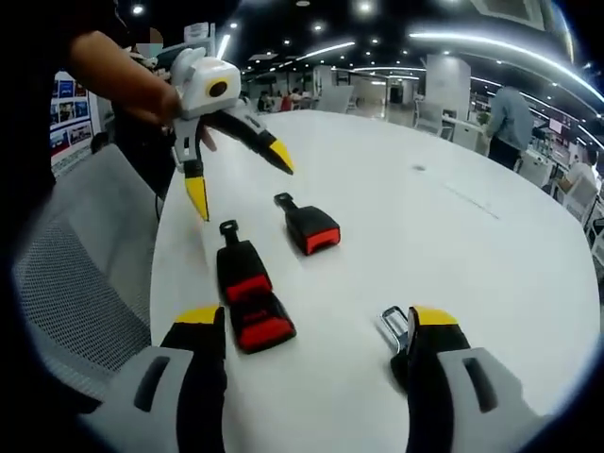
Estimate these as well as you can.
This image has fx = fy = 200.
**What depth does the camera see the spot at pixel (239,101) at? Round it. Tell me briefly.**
Looking through the camera, the spot at pixel (239,101) is about 0.22 metres away.

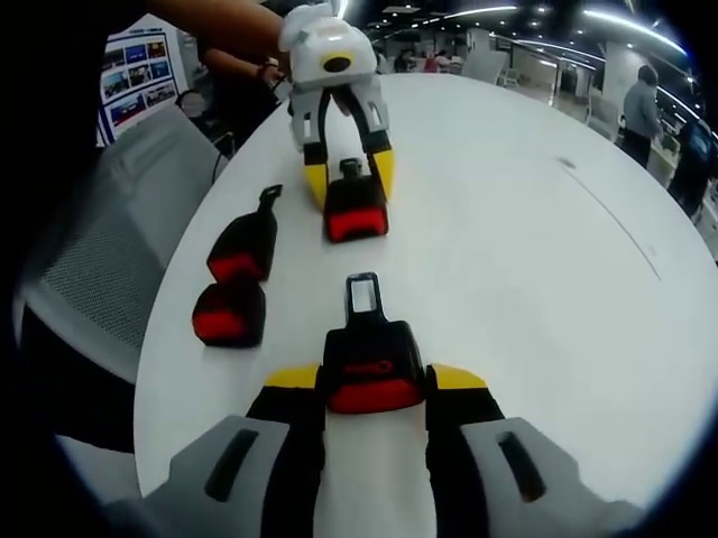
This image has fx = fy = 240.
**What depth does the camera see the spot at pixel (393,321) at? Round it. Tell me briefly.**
Looking through the camera, the spot at pixel (393,321) is about 0.15 metres away.

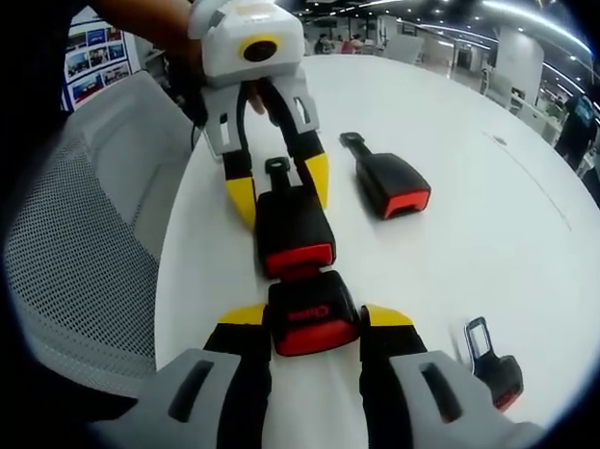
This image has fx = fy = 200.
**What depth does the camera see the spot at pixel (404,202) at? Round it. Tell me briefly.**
Looking through the camera, the spot at pixel (404,202) is about 0.15 metres away.

